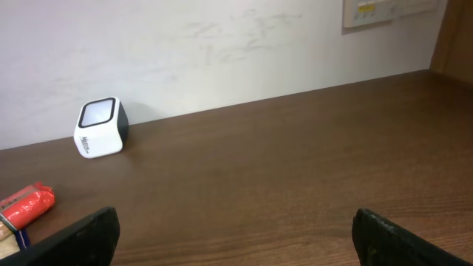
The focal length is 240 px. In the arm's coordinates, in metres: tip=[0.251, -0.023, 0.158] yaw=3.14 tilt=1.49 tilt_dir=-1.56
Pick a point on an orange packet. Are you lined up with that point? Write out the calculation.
Orange packet: pixel (26, 205)
Spot straight below the gripper: below the picture
Gap right in the picture ≈ -0.342 m
Gap up in the picture ≈ 0.190 m
Picture right, in the arm's axes = (cos(yaw), sin(yaw)) = (cos(3.14), sin(3.14)) = (-1.000, 0.002)
Picture up, in the arm's axes = (-sin(yaw), cos(yaw)) = (-0.002, -1.000)
Move = gap right · picture right + gap up · picture up = -0.342 · (-1.000, 0.002) + 0.190 · (-0.002, -1.000) = (0.342, -0.191) m
Goal = tip + move = (0.251, -0.023) + (0.342, -0.191) = (0.593, -0.214) m
Length of the move = √(0.342² + (-0.191)²) = 0.392 m
Lined up (within 0.02 m)? 0.392 ≥ 0.02, so no
